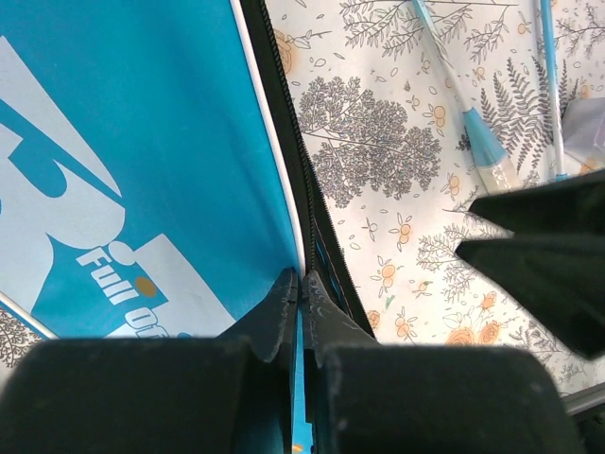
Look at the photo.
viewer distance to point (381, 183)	28.0 cm
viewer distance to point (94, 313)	17.7 cm
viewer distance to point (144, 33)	12.5 cm
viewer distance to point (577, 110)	33.5 cm
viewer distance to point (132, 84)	13.2 cm
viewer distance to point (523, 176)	34.3 cm
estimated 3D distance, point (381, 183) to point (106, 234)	19.3 cm
